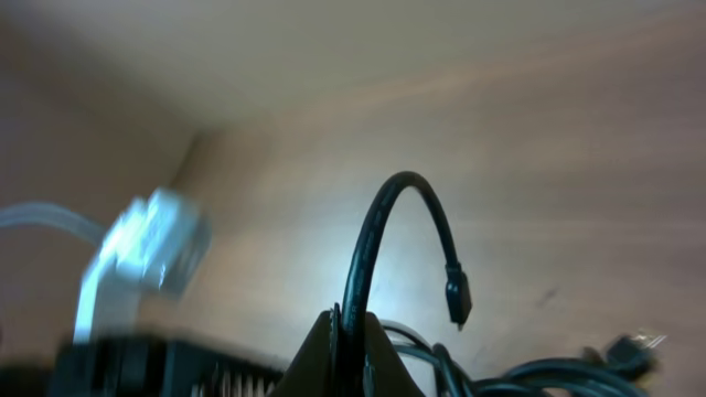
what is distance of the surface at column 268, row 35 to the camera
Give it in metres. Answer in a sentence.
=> The surface at column 268, row 35 lies at roughly 0.559 m from the camera.
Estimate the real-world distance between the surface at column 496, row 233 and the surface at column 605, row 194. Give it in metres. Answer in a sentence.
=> A straight line from the surface at column 496, row 233 to the surface at column 605, row 194 would be 0.101 m long.
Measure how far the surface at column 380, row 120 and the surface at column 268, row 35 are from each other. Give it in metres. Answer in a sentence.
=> distance from the surface at column 380, row 120 to the surface at column 268, row 35 is roughly 0.222 m
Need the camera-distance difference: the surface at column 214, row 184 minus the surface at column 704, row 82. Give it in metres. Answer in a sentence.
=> From the camera, the surface at column 214, row 184 is more distant than the surface at column 704, row 82 by 0.397 m.
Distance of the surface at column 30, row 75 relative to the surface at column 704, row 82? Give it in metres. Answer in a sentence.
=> The Euclidean distance from the surface at column 704, row 82 to the surface at column 30, row 75 measures 0.953 m.
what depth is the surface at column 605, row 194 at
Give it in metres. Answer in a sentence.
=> The estimated depth of the surface at column 605, row 194 from the camera is 0.328 m.
